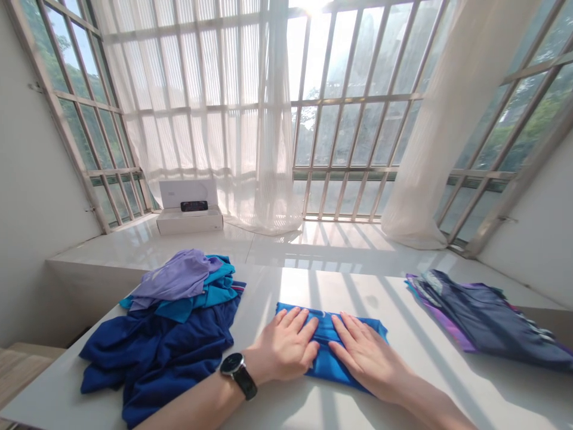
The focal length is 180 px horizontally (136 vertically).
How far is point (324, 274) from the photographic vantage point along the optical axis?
0.61 meters

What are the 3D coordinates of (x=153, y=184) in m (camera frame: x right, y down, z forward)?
(-0.878, -0.270, 1.083)

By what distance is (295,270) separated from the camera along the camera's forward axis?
0.64m

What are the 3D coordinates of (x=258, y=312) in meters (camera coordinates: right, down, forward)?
(-0.067, 0.303, 0.433)

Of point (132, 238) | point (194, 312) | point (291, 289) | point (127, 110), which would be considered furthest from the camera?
point (132, 238)

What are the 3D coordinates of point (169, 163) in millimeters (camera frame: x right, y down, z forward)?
(-736, -433, 1051)

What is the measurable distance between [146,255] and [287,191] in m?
1.31

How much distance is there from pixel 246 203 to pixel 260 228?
0.22 meters

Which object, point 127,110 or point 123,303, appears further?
point 127,110

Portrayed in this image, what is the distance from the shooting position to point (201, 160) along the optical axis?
1.03 meters

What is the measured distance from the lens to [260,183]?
1.08 m

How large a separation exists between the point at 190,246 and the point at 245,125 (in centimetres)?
129.3

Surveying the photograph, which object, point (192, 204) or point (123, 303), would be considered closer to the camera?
point (123, 303)

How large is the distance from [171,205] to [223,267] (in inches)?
32.43

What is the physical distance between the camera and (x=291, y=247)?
1.42m

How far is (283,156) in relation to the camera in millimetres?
1015

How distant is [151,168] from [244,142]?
2.127 ft

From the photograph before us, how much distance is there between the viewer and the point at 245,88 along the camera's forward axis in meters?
0.87

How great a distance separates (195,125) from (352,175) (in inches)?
37.72

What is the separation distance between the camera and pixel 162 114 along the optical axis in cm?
89.5

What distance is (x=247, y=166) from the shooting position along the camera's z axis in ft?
3.39

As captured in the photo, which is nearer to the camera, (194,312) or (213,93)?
(194,312)

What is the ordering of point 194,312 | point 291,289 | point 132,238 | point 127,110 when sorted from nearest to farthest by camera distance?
point 194,312, point 291,289, point 127,110, point 132,238
